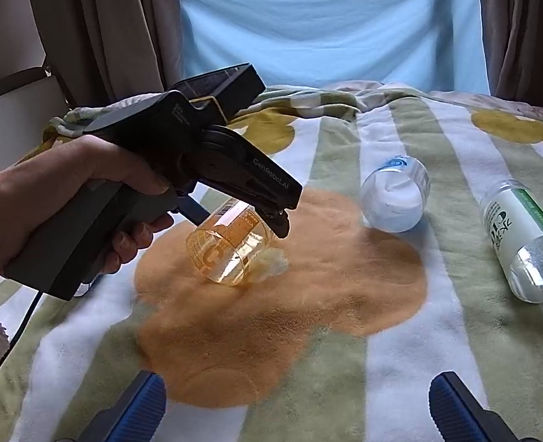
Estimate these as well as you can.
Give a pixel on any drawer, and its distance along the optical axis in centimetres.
I can't see the drawer here.
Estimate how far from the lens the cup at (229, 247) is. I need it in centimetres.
approx. 28.3 centimeters
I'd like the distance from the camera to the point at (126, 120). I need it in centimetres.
approx. 17.1 centimeters
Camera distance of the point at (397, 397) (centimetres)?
approx. 15.8 centimeters
